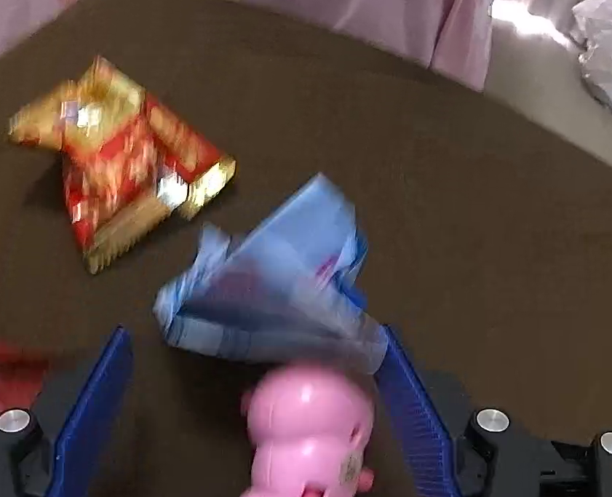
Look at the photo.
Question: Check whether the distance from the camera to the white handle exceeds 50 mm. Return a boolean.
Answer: I can't answer that: there isn't a white handle in the photo.

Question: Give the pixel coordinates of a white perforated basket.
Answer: This photo doesn't show any white perforated basket.

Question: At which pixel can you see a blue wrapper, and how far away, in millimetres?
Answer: (274, 282), 105 mm

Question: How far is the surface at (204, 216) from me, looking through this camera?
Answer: Relative to the camera, the surface at (204, 216) sits at a depth of 179 mm.

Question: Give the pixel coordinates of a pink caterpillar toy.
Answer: (288, 495)

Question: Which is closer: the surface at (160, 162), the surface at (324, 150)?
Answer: Of the surface at (160, 162) and the surface at (324, 150), the camera is closer to the surface at (160, 162).

